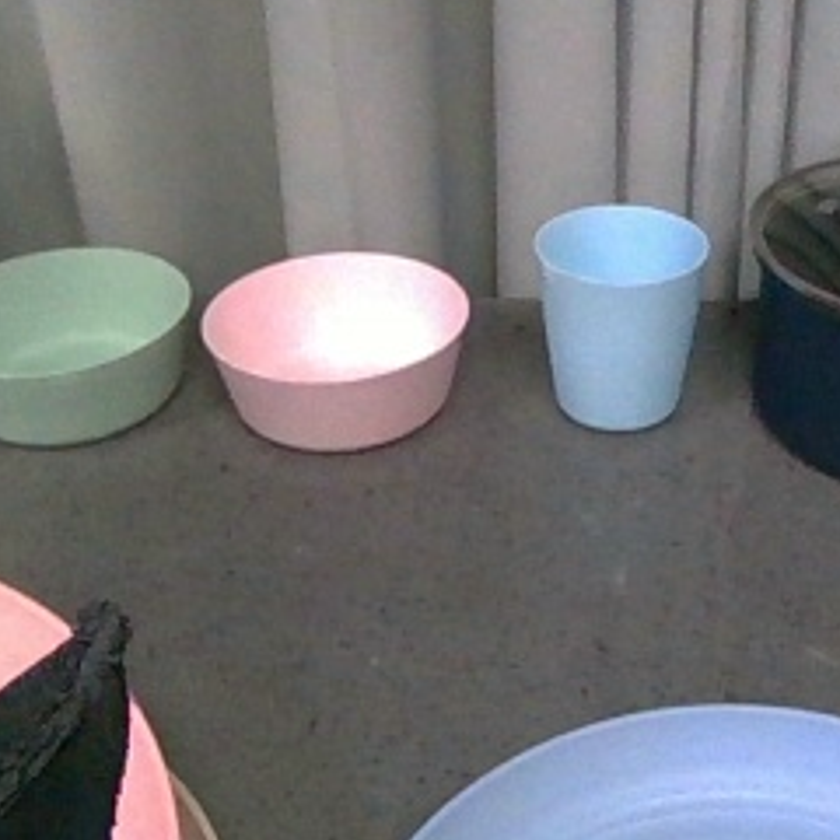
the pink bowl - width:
11.1cm
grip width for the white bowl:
no white bowl visible
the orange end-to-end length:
not found
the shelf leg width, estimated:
not visible
